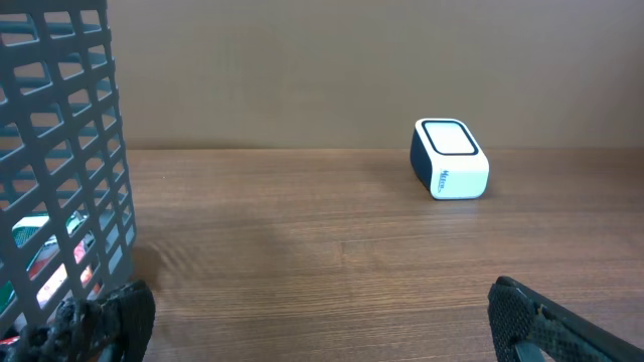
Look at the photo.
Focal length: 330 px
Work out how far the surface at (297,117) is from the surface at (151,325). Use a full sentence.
The surface at (151,325) lies at a distance from the surface at (297,117) of about 54.3 cm.
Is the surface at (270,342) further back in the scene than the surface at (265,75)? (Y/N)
N
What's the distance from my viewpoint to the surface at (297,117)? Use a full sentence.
The camera's distance to the surface at (297,117) comes out to 61.2 cm.
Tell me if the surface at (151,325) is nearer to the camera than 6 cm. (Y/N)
N
